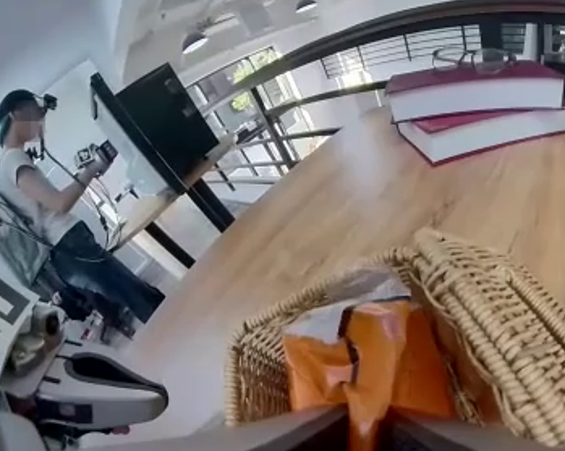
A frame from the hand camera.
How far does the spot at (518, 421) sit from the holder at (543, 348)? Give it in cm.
3.4

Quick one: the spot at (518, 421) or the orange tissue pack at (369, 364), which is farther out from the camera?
orange tissue pack at (369, 364)

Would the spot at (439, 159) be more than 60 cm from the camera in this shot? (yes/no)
No

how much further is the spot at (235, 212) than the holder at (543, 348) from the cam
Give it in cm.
268.3

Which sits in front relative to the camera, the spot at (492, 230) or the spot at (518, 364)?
spot at (518, 364)

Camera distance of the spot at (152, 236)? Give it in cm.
156.8

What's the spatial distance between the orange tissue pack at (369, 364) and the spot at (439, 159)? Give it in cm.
33.6

